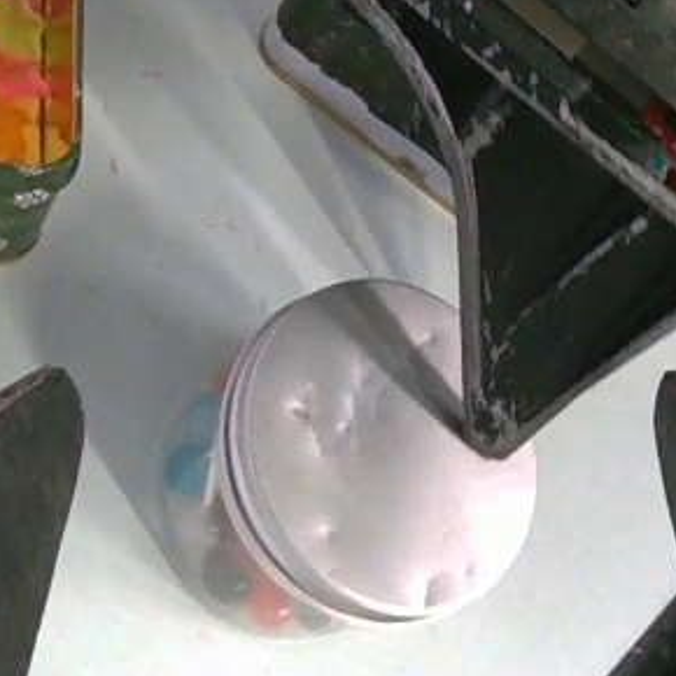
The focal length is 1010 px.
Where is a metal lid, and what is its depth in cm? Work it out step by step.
Pixel: (385, 516)
Opposite edges: (289, 308), (452, 609)
Apparent span = √((452 - 289)² + (609 - 308)²) = 342 px
True span ≈ 7.9 cm
Distance from the camera = focal length · true span / apparent span = 1010 · 7.9 / 342 = 23.3 cm
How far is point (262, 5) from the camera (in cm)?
36.0
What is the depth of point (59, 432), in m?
0.14
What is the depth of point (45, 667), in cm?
24.4
